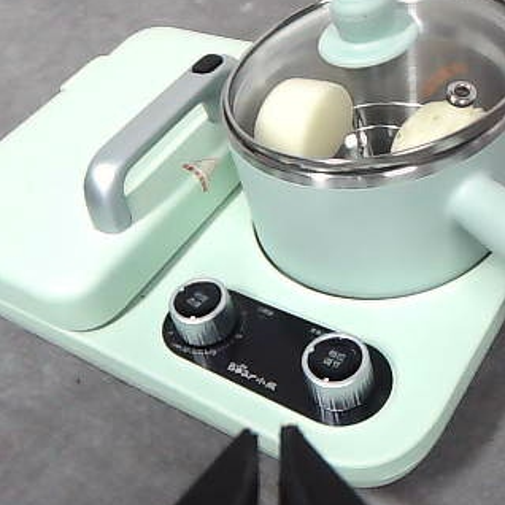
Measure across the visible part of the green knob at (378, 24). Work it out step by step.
Actual size ≈ 4.2 cm
Edges: (328, 12), (415, 34)
Size in pixels = √((415 − 328)² + (34 − 12)²) = 90 px
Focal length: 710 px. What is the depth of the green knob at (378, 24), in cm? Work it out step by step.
Depth = focal length × actual size / size in pixels = 710 × 4.2 / 90 = 33.1 cm
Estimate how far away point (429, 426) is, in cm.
32.7
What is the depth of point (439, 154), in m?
0.316
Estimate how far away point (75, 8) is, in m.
0.815
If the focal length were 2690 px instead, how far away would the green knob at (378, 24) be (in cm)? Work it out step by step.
Depth = focal length × actual size / size in pixels = 2690 × 4.2 / 90 = 125.5 cm
